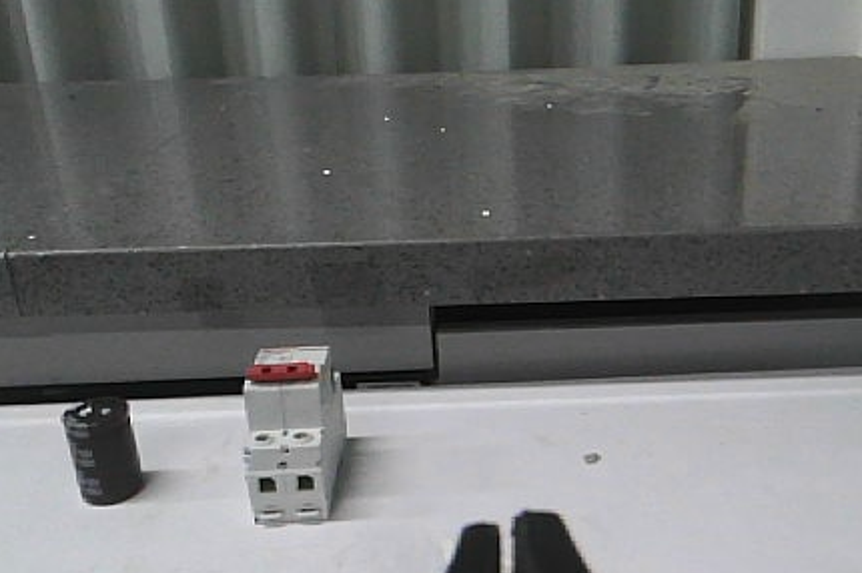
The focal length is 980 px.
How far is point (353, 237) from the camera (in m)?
0.555
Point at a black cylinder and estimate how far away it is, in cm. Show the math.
Location: (99, 429)
Opposite edges: (92, 399), (114, 501)
Span in the image = √((114 − 92)² + (501 − 399)²) = 104 px
Actual span ≈ 5.1 cm
Depth = focal length × actual span / span in the image = 980 × 5.1 / 104 = 48.1 cm
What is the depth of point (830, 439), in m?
0.525
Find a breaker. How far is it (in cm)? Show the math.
Location: (295, 409)
Opposite edges: (292, 347), (296, 521)
Span in the image = √((296 − 292)² + (521 − 347)²) = 174 px
Actual span ≈ 8.4 cm
Depth = focal length × actual span / span in the image = 980 × 8.4 / 174 = 47.3 cm
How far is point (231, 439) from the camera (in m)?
0.543
